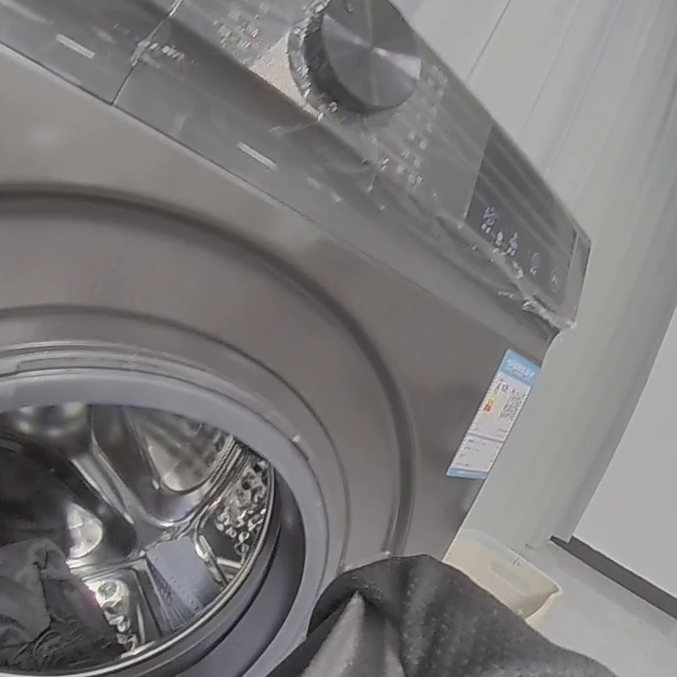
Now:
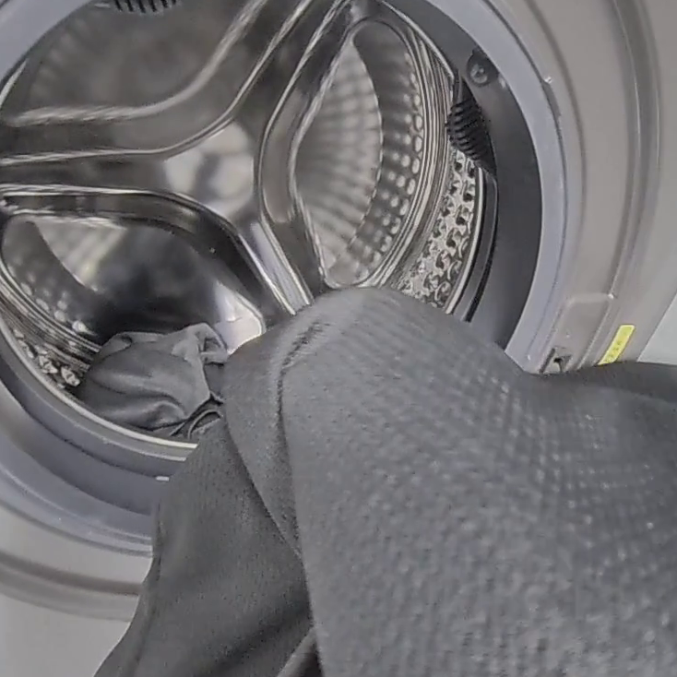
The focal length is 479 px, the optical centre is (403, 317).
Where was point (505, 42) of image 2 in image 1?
[254, 425]
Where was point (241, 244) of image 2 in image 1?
[76, 469]
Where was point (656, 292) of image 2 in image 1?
[432, 541]
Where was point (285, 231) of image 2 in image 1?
[117, 451]
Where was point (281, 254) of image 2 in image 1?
[114, 476]
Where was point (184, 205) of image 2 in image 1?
[22, 437]
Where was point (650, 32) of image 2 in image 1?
[397, 374]
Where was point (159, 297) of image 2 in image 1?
[7, 498]
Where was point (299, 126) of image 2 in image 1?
hidden
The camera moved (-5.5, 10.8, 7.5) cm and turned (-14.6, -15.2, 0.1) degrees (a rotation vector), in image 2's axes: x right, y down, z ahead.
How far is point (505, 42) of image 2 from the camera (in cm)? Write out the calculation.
Match in image 1: (254, 425)
Lens distortion: too large to triangulate
Depth ~ 18.3 cm
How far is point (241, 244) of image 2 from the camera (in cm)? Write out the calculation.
Match in image 1: (76, 469)
Lens distortion: too large to triangulate
Depth ~ 47.4 cm
